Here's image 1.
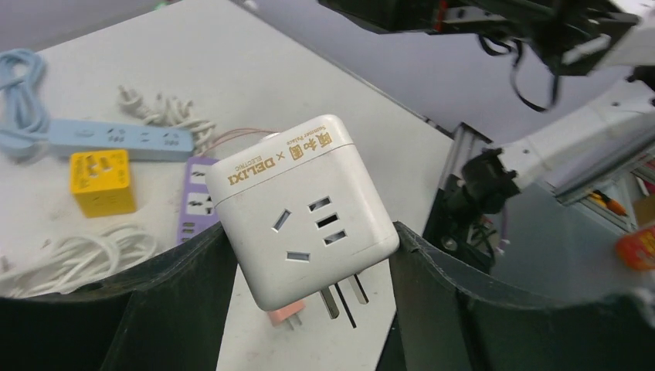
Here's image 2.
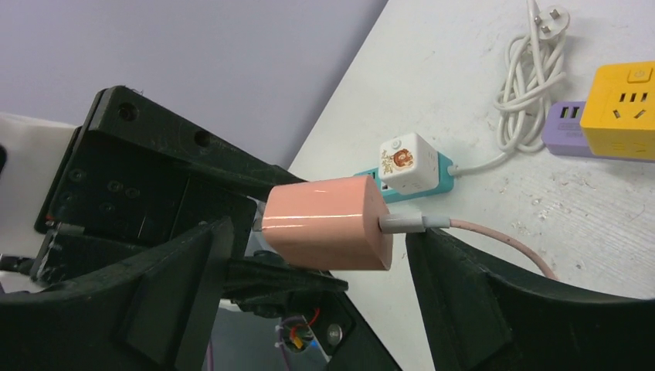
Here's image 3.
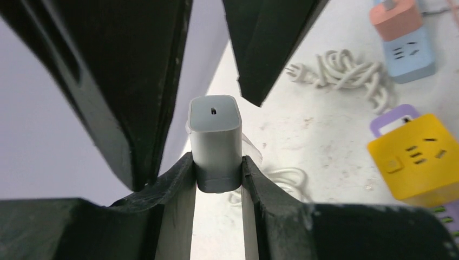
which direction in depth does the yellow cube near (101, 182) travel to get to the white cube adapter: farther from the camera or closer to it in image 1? closer
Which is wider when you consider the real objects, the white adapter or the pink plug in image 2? white adapter
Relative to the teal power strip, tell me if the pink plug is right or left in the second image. left
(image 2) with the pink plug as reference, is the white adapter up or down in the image up
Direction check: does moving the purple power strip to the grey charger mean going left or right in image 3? left
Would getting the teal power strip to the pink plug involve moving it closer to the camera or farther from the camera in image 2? closer
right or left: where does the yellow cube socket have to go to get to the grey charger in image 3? left
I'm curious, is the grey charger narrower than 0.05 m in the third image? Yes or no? yes
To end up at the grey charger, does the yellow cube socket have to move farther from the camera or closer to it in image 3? closer
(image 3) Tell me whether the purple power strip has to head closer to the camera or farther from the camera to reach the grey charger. closer
